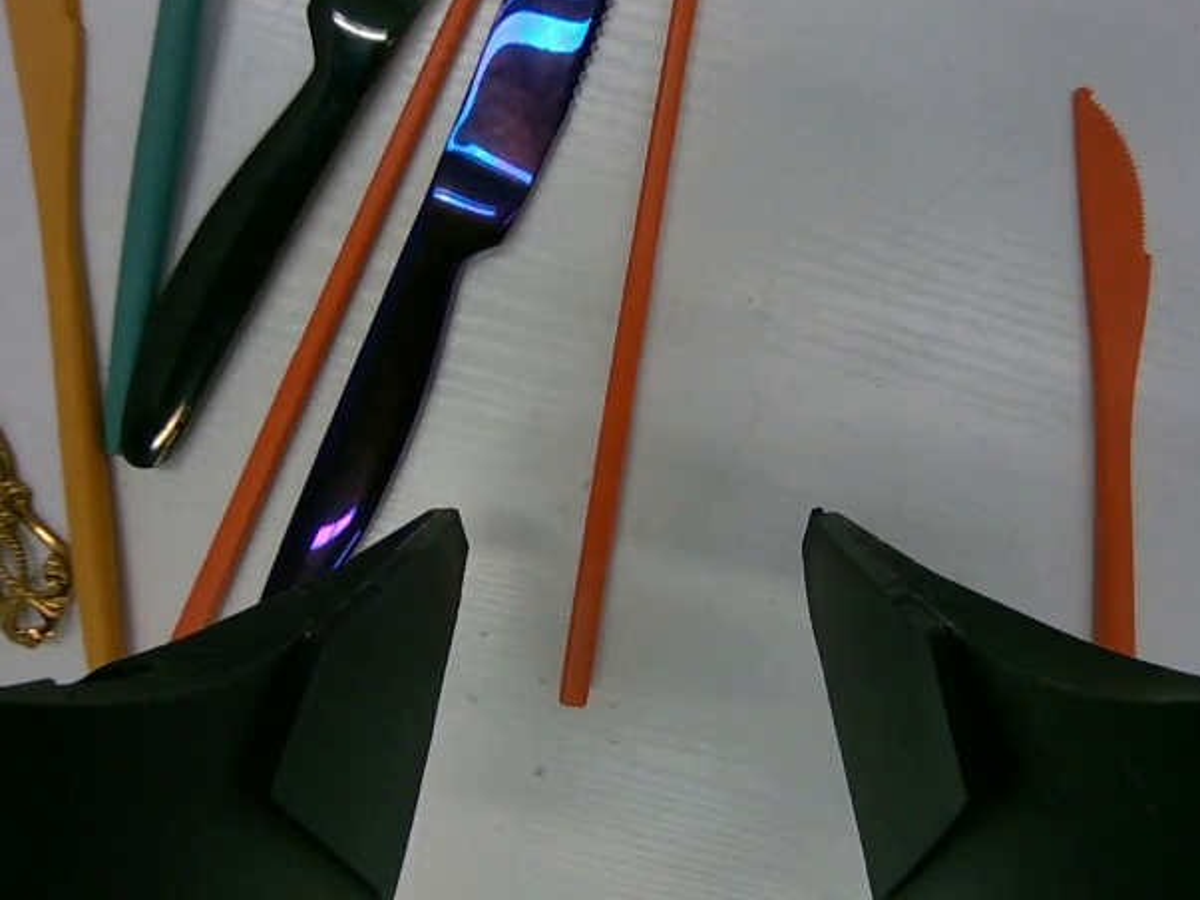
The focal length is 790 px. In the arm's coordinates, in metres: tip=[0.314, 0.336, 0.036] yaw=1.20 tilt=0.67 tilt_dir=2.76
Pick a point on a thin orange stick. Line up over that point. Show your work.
Thin orange stick: at (633, 303)
Going straight down, the gripper lands at: (631, 487)
Error right in the image ≈ 0.001 m
Error up in the image ≈ 0.041 m
Image right, in the arm's axes = (cos(yaw), sin(yaw)) = (cos(1.20), sin(1.20)) = (0.362, 0.932)
Image up, in the arm's axes = (-sin(yaw), cos(yaw)) = (-0.932, 0.362)
Move = error right · image right + error up · image up = 0.001 · (0.362, 0.932) + 0.041 · (-0.932, 0.362) = (-0.038, 0.016) m
Goal = tip + move = (0.314, 0.336) + (-0.038, 0.016) = (0.276, 0.352) m
Distance to move = √((-0.038)² + 0.016²) = 0.041 m
Lined up before moving (within 0.02 m)? 0.041 ≥ 0.02, so no
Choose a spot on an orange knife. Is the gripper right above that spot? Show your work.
Orange knife: at (1115, 303)
Going straight down, the gripper lands at: (631, 487)
Error right in the image ≈ 0.106 m
Error up in the image ≈ 0.040 m
Image right, in the arm's axes = (cos(yaw), sin(yaw)) = (cos(1.20), sin(1.20)) = (0.362, 0.932)
Image up, in the arm's axes = (-sin(yaw), cos(yaw)) = (-0.932, 0.362)
Move = error right · image right + error up · image up = 0.106 · (0.362, 0.932) + 0.040 · (-0.932, 0.362) = (0.001, 0.113) m
Goal = tip + move = (0.314, 0.336) + (0.001, 0.113) = (0.315, 0.449) m
Distance to move = √(0.001² + 0.113²) = 0.113 m
Lined up (within 0.02 m)? 0.113 ≥ 0.02, so no
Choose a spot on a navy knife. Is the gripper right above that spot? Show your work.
Navy knife: at (478, 204)
Going straight down, the gripper lands at: (631, 487)
Error right in the image ≈ -0.031 m
Error up in the image ≈ 0.062 m
Image right, in the arm's axes = (cos(yaw), sin(yaw)) = (cos(1.20), sin(1.20)) = (0.362, 0.932)
Image up, in the arm's axes = (-sin(yaw), cos(yaw)) = (-0.932, 0.362)
Move = error right · image right + error up · image up = -0.031 · (0.362, 0.932) + 0.062 · (-0.932, 0.362) = (-0.069, -0.006) m
Goal = tip + move = (0.314, 0.336) + (-0.069, -0.006) = (0.245, 0.330) m
Distance to move = √((-0.069)² + (-0.006)²) = 0.069 m
Lined up (within 0.02 m)? 0.069 ≥ 0.02, so no
